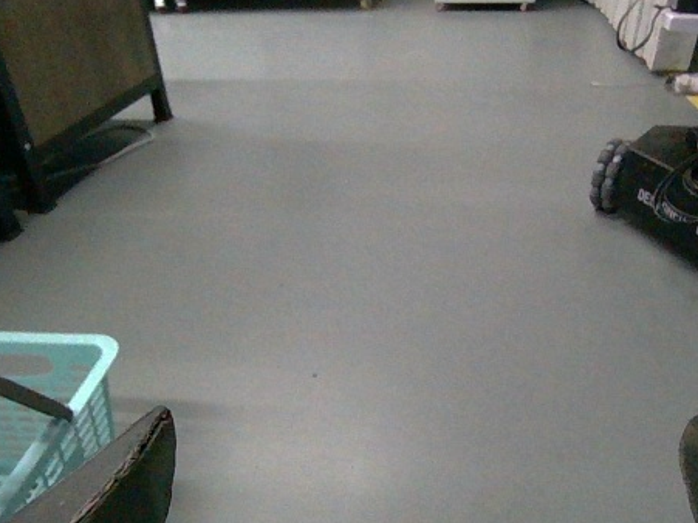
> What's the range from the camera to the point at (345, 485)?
The point at (345, 485) sits about 0.736 m away.
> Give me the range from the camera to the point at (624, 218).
Maybe 1.284 m.
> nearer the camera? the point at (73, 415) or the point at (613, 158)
The nearer one is the point at (73, 415).
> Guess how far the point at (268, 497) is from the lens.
Roughly 0.728 m.
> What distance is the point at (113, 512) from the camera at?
The depth is 0.078 m.
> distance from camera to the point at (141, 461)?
Roughly 0.085 m.
